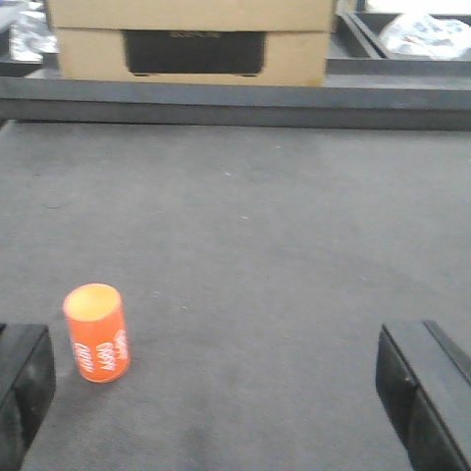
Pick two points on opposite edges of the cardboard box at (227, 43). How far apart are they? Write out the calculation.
Real size ≈ 45.2 cm
Edges: (59, 43), (327, 43)
Apparent size = 327 - 59 = 268 px
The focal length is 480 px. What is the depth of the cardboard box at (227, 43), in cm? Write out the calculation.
Depth = focal length · real size / apparent size = 480 · 45.2 / 268 = 81.0 cm
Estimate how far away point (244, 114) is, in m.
0.862
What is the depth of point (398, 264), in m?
0.573
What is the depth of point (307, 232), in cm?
62.2
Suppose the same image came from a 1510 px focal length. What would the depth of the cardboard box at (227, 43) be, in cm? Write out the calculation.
Depth = focal length · real size / apparent size = 1510 · 45.2 / 268 = 254.7 cm
